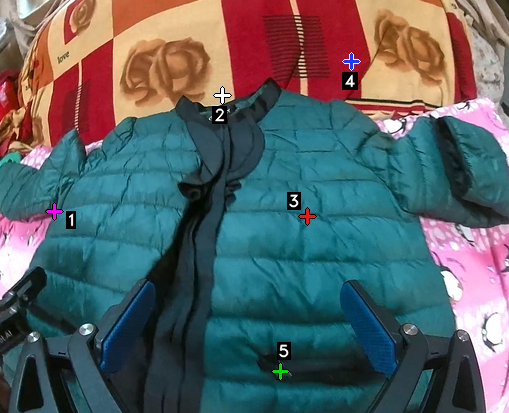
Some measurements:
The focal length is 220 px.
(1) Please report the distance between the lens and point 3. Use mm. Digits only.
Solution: 191
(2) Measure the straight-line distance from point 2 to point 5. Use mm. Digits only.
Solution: 391
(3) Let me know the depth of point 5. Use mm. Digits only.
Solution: 106
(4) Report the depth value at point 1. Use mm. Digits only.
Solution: 216
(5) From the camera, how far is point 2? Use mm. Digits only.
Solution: 352
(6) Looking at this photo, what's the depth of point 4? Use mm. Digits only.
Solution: 309
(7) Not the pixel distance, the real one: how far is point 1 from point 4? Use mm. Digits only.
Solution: 534
